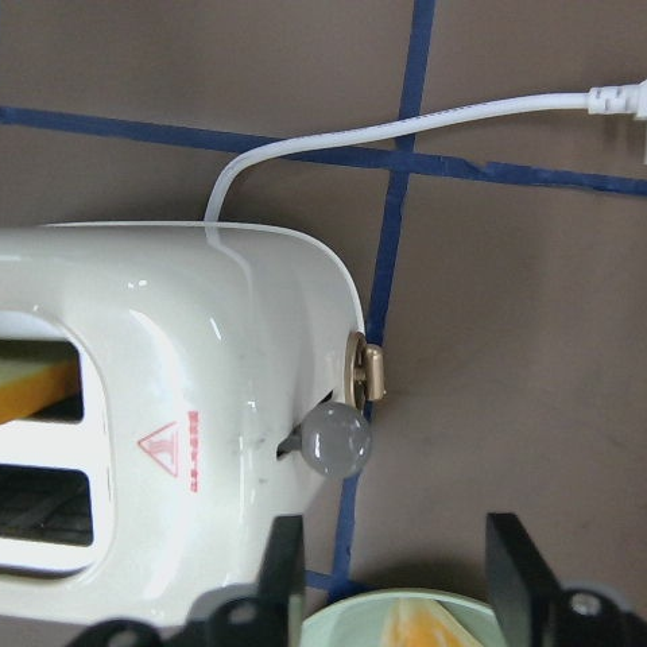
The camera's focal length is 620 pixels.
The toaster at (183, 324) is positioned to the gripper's left.
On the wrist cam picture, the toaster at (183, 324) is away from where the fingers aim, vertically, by 0.057 meters up.
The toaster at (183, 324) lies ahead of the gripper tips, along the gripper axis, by 0.023 meters.
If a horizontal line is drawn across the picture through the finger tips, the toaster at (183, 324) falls above it.
